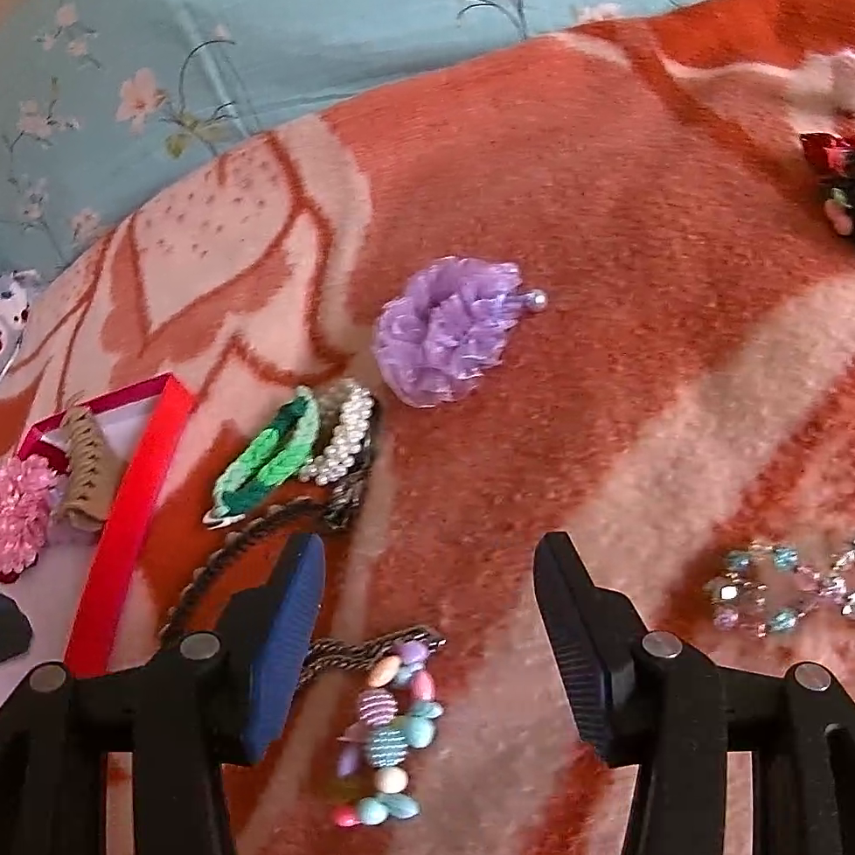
Q1. How wide should I open the fingers to get around the purple organza flower scrunchie at 439,335 in centimetres? Say it as you would aloud.
A1. eight centimetres

Q2. How far away from the viewer does the blue floral sheet at 162,46 sit in centimetres? Say it as you would aloud.
A2. thirty-eight centimetres

